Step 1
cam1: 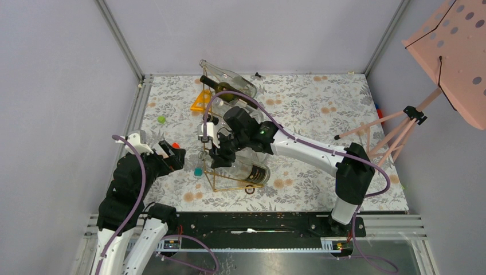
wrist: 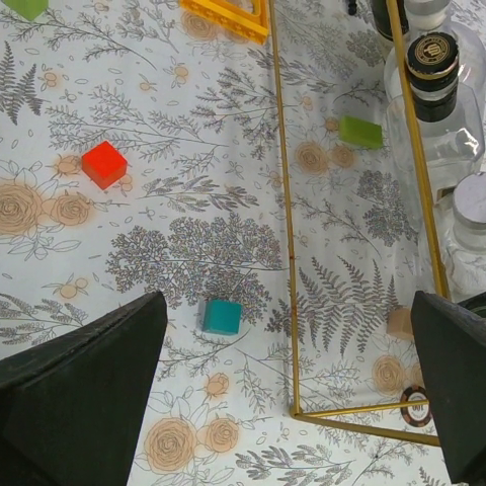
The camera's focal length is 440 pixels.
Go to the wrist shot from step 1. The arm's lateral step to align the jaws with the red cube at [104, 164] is 15 centimetres left.
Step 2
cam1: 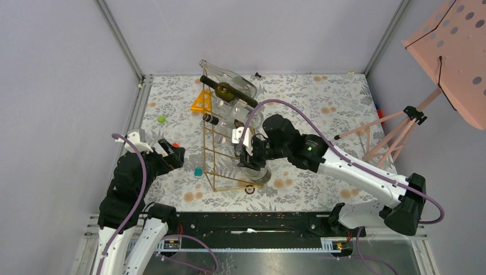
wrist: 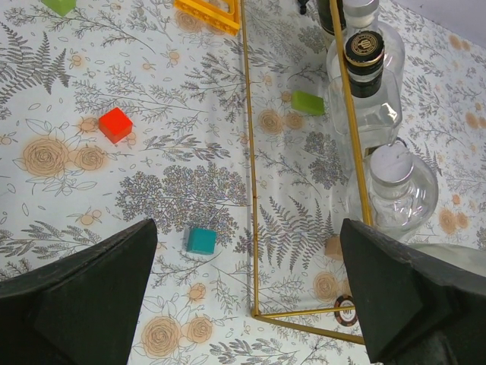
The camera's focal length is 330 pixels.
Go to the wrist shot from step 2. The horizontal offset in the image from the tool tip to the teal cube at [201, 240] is 6 centimetres left.
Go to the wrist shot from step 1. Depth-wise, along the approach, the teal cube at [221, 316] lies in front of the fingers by 10 centimetres.
